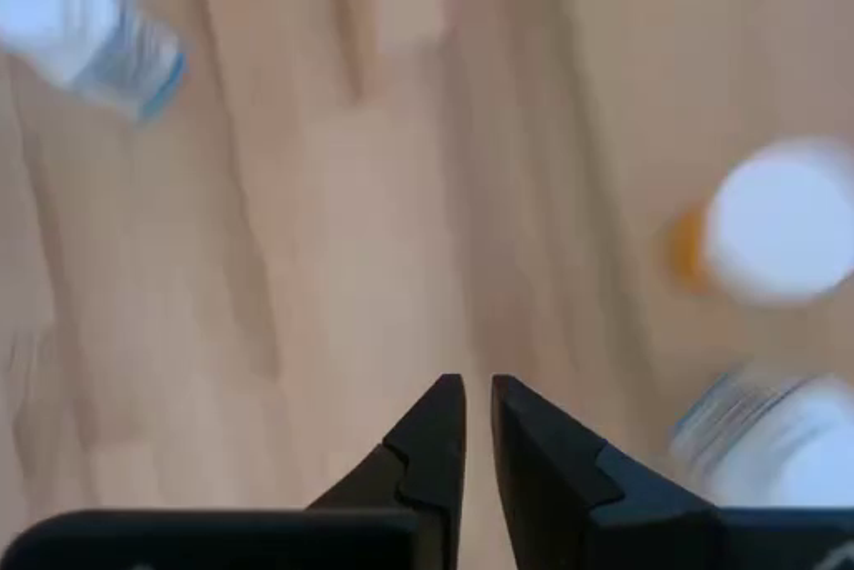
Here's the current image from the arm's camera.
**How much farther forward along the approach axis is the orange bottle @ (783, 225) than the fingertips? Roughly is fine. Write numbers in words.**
six centimetres

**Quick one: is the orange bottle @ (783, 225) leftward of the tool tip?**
no

